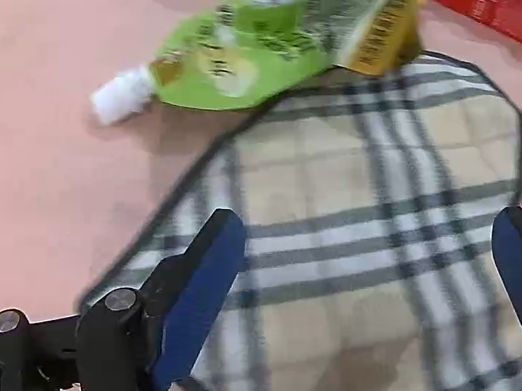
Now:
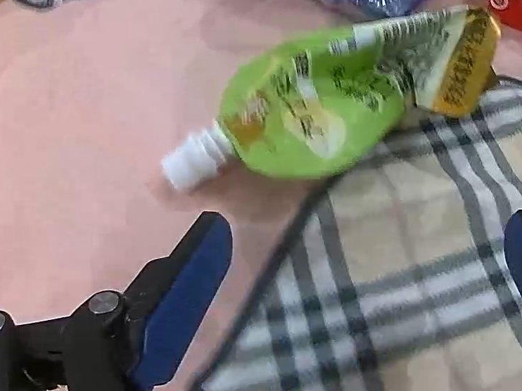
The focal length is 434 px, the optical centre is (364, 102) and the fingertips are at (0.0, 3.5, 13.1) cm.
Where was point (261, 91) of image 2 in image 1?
[187, 37]
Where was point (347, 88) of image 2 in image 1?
[267, 41]
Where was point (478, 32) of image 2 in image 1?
out of view
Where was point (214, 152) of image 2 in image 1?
[139, 90]
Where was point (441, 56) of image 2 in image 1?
[363, 20]
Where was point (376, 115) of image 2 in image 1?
[290, 66]
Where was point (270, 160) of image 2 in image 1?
[180, 95]
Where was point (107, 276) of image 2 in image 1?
[34, 198]
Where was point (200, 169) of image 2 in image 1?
[124, 104]
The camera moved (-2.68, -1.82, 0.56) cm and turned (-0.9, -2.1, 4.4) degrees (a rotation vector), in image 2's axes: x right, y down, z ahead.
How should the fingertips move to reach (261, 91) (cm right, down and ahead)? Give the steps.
In image 1: (187, 37)
Lens distortion: too large to triangulate
Estimated depth ≈ 14.5 cm
Right of the camera = (x - centre x) · depth / focal length = (261 - 364) · 14.5 / 434 = -3.4 cm
Down from the camera = (y - centre y) · depth / focal length = (91 - 102) · 14.5 / 434 = -0.4 cm
From the fingertips = (right, down, depth) - fingertips = (-3.4, -0.4, 14.5) - (0.0, 3.5, 13.1) = (-3.4, -3.9, 1.4) cm
Would the fingertips close on that exact spot? no
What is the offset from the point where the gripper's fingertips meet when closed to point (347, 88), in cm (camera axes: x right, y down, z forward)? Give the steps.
In image 1: (267, 41)
Lens distortion: small
Without the rotation = (267, 41) rotated by (0.9, 2.1, -4.4) degrees = (279, 42)
Disparity in x = 279 - 347 = -68 px
Pixels from centre = 279 - 364 = -85 px
Depth = (focal length · move right - pixels from centre · move ahead) / disparity = (434 · (-2.68) - (-85) · 0.56) / (-68) = (-1163.12 - (-47.6)) / (-68) = -1115.52 / (-68) = 16.4 cm
Right of the camera = (x - centre x) · depth / focal length = (347 - 364) · 16.4 / 434 = -0.6 cm
Down from the camera = (y - centre y) · depth / focal length = (88 - 102) · 16.4 / 434 = -0.5 cm
From the fingertips = (right, down, depth) - fingertips = (-0.6, -0.5, 16.4) - (0.0, 3.5, 13.1) = (-0.6, -4.0, 3.3) cm
Would the fingertips close on that exact spot? no
